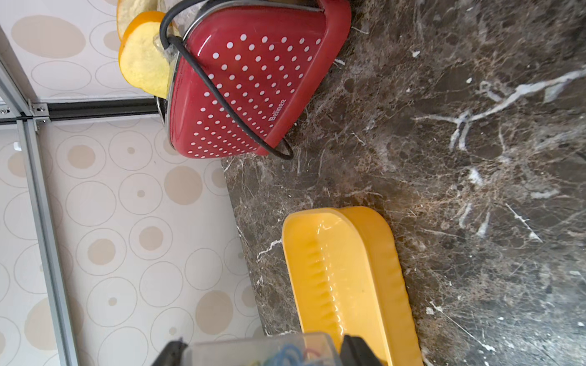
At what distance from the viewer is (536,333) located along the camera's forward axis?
247 mm

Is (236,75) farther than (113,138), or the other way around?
(113,138)

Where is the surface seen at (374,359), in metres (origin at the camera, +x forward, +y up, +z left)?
(0.083, -0.048, -0.023)

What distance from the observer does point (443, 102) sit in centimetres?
27.6

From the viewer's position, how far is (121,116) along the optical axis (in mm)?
685

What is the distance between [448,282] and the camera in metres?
0.299

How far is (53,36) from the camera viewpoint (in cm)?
46.0

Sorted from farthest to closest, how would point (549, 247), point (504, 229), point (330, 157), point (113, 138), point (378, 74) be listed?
point (113, 138) → point (330, 157) → point (378, 74) → point (504, 229) → point (549, 247)

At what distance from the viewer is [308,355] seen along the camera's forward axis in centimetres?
8.3

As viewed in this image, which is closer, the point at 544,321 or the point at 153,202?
the point at 544,321

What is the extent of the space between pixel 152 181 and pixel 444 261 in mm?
675

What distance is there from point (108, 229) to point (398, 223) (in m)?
0.644

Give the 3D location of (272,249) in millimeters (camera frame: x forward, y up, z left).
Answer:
(599, -136, 47)

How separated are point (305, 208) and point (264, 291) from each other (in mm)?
294

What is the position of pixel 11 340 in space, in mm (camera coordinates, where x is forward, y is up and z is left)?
(495, -295, 566)

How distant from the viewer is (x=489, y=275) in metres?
0.268

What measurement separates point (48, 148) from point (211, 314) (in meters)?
0.550

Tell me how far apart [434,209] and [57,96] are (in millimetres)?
766

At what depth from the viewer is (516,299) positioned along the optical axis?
10.02 inches

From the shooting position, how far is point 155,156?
730mm

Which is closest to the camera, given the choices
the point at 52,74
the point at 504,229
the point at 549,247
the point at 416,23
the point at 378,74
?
the point at 549,247

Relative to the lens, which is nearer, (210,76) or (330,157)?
(210,76)

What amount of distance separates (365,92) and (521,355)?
0.277 meters
